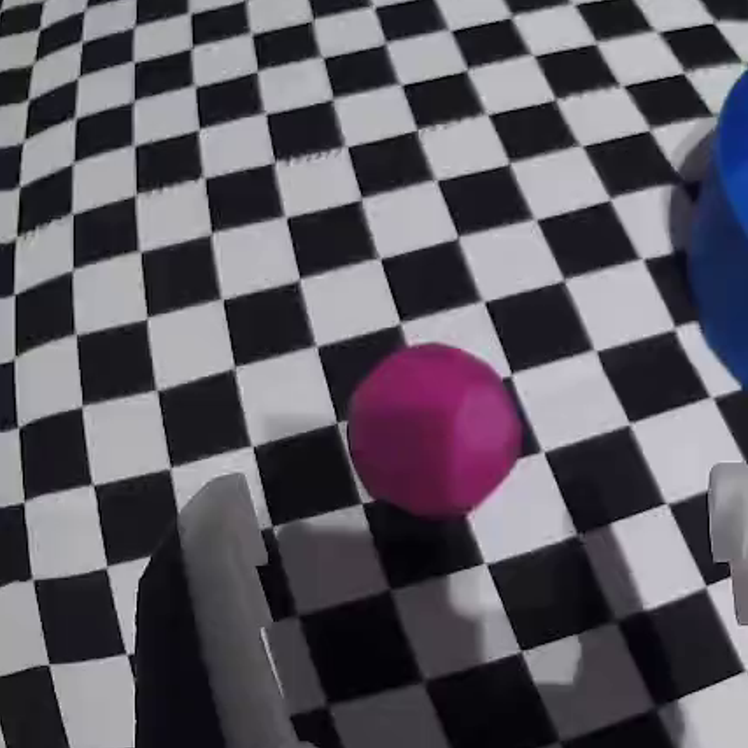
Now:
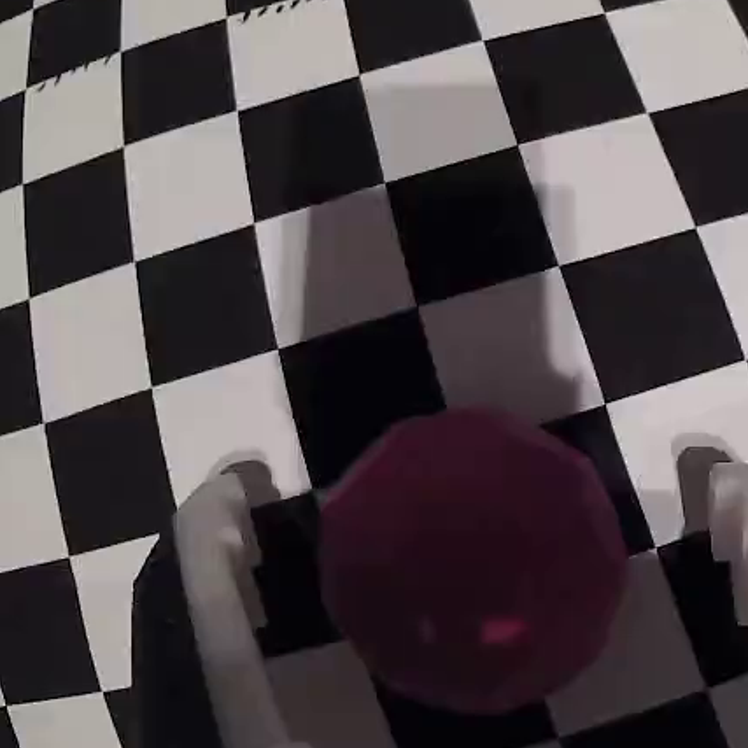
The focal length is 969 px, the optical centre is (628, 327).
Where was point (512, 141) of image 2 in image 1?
[455, 236]
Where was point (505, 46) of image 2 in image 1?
[450, 184]
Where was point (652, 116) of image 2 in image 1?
[538, 222]
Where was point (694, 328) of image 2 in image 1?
[564, 334]
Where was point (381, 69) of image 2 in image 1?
[374, 196]
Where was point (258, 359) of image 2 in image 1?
[303, 352]
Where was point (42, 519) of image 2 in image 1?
[152, 447]
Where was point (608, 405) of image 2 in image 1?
[513, 375]
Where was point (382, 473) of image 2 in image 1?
[389, 369]
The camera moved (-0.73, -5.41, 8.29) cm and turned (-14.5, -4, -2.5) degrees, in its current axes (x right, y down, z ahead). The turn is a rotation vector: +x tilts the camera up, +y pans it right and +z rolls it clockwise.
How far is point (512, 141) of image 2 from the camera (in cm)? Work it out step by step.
In image 1: (455, 236)
Lens distortion: small
Corrected for the turn = (455, 236) rotated by (14.5, 4, 2.5) degrees = (526, -27)
Disparity in y = -27 - 141 = -168 px
Pixels from centre = -27 - 327 = -354 px
Depth = (focal length · move down - pixels from centre · move ahead) / disparity = (969 · (-5.41) - (-354) · 8.29) / (-168) = (-5242.29 - (-2934.66)) / (-168) = -2307.63 / (-168) = 13.7 cm
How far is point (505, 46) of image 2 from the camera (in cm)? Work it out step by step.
In image 1: (450, 184)
Lens distortion: too large to triangulate
Estimated depth ≈ 14.3 cm
